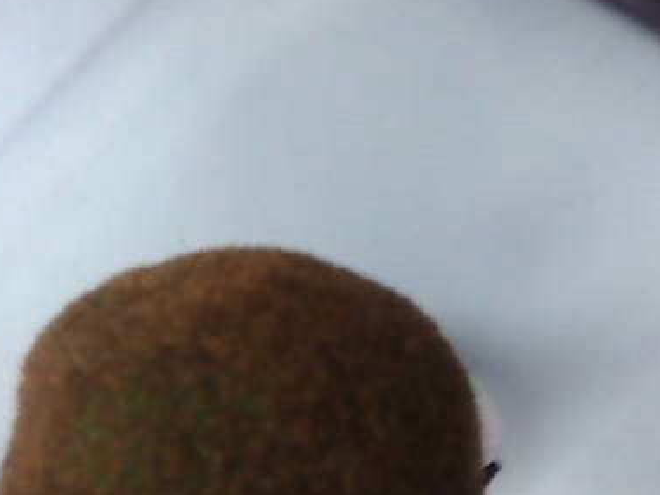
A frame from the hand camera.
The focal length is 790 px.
What's the as-the-crow-flies distance from the fuzzy brown kiwi located at (236, 449) to the spot at pixel (134, 189) in centimetres? Round it. Tell me briefly. Answer skip if you can't see it. Estimated: 14 cm.
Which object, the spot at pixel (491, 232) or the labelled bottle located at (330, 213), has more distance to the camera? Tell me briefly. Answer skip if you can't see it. skip
